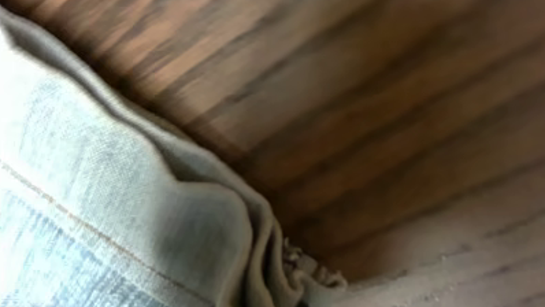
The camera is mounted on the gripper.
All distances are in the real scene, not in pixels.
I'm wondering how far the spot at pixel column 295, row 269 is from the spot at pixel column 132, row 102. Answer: 2.0in
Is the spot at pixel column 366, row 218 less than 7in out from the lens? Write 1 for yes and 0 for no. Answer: 1
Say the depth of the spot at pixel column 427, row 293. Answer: 3.8in
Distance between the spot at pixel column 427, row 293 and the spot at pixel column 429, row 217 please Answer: 0.7in
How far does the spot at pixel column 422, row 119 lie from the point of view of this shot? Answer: 3.4in
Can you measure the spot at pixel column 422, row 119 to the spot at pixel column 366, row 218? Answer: 0.9in
